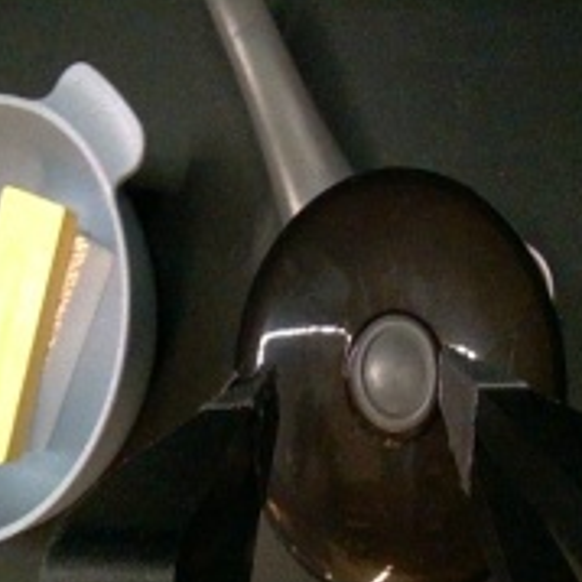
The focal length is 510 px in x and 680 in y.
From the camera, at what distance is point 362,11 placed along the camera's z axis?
0.804ft

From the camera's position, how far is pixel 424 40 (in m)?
0.238

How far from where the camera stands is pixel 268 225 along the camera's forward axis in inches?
9.52

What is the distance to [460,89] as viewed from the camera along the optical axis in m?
0.232

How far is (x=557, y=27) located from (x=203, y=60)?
0.168 metres

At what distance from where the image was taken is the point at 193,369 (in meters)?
0.240

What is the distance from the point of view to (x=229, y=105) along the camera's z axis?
25.2 cm

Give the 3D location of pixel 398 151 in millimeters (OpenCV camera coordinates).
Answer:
(50, -48, 234)

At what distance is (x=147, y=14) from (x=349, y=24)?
0.334 ft

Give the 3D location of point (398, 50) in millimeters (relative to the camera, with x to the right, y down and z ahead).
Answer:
(51, -85, 240)

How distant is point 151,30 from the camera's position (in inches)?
10.42

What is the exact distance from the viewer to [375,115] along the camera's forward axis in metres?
0.238

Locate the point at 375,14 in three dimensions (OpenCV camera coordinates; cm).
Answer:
(4.0, -9.8, 24.4)

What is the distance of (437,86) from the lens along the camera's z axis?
0.769 ft
